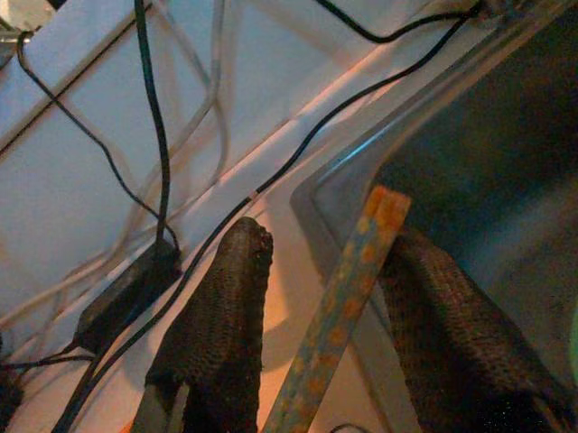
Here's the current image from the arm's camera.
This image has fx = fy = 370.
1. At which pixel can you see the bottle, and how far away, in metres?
I can't answer that: there isn't a bottle in the photo.
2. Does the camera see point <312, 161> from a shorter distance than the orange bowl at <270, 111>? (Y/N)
I can't find the orange bowl in this picture.
